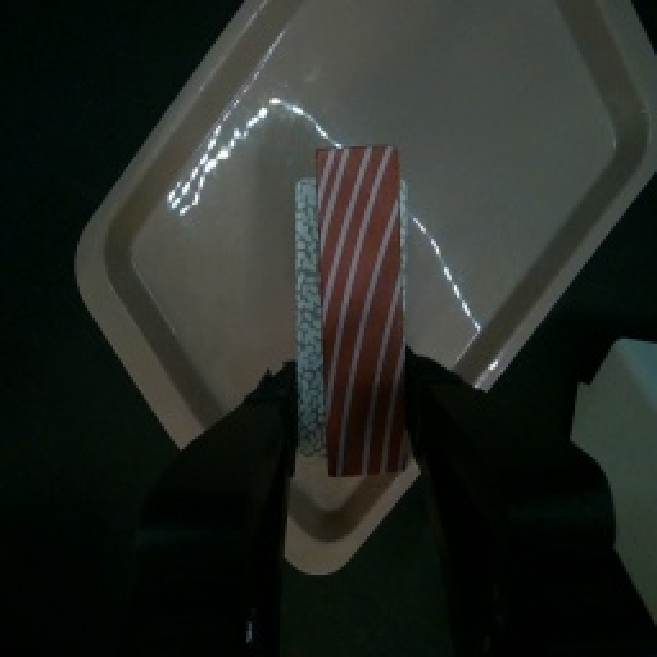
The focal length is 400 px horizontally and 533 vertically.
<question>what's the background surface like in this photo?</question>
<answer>a very dark, nearly black surface</answer>
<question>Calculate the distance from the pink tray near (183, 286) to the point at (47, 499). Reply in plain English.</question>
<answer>The actual distance between the pink tray near (183, 286) and the point at (47, 499) is close to 4.1 inches.</answer>
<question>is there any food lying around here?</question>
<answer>no, there's no food in view.</answer>
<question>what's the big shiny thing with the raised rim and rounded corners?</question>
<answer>it's a beige-pink tray.</answer>
